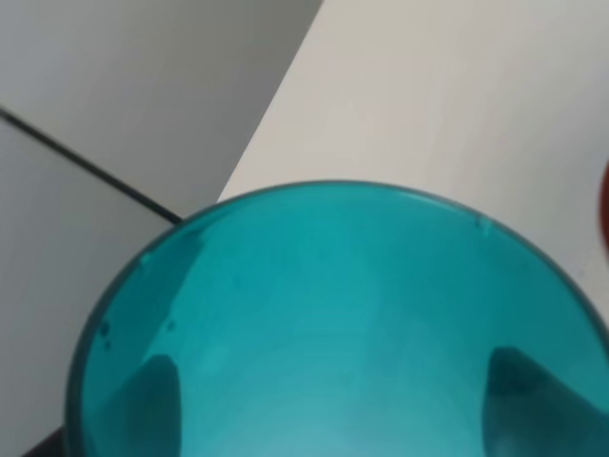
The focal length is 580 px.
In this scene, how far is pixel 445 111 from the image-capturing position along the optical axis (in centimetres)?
26.9

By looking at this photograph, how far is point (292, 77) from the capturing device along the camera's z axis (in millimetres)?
328

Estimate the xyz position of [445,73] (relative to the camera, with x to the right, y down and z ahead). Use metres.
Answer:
(0.068, -0.072, 0.278)

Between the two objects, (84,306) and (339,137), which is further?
(84,306)

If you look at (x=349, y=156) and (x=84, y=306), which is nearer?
(x=349, y=156)

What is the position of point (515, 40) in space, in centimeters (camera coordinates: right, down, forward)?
(9.7, -8.4, 26.7)

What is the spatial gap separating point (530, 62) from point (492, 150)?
46 mm

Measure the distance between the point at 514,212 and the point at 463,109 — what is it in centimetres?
5.9

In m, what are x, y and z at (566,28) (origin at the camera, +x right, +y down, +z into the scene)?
(0.115, -0.086, 0.256)

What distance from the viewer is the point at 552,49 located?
0.26 meters

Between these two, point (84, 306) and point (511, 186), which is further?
point (84, 306)

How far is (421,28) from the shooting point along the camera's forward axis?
0.30 m

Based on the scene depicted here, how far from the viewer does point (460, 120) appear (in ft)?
0.86

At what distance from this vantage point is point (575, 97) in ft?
0.79

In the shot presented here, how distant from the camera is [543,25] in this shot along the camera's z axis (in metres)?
0.26

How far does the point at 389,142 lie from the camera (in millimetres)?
276

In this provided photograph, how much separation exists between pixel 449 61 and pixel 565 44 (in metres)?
0.05

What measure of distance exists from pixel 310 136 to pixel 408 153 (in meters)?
0.06

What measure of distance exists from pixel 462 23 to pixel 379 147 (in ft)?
0.24

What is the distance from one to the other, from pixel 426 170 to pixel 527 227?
0.05 metres

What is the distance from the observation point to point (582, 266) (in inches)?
8.35
